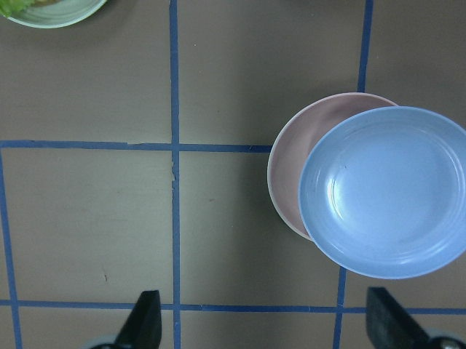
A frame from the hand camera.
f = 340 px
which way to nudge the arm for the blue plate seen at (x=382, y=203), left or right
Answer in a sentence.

Relative to the gripper, the blue plate seen at (x=382, y=203) is on the right.

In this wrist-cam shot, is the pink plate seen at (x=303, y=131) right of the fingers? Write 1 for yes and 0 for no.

1

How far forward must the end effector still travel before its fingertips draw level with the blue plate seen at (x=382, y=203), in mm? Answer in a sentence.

The along-axis distance from the fingertips to the blue plate seen at (x=382, y=203) works out to 263 millimetres.

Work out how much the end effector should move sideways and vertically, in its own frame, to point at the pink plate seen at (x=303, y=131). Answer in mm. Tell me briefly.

The gripper should go 74 millimetres right and 83 millimetres up.

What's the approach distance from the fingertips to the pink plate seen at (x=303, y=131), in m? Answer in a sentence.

Moving straight along its axis, the tool tip reaches the level of the pink plate seen at (x=303, y=131) after 0.29 metres.

